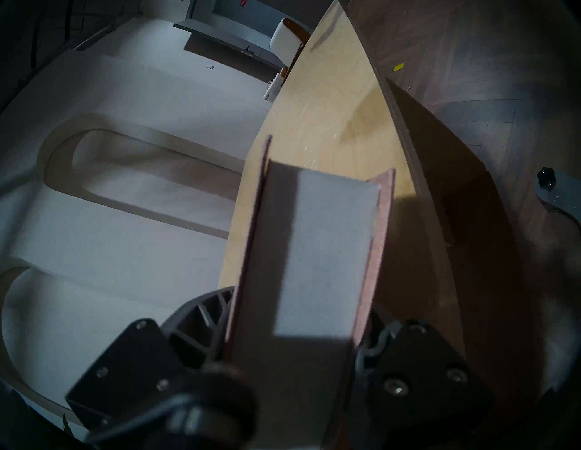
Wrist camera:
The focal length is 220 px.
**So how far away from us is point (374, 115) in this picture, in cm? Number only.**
18

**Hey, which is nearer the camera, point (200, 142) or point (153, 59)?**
point (200, 142)

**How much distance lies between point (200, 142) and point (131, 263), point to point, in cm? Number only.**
113

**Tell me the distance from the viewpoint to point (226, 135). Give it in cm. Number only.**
199

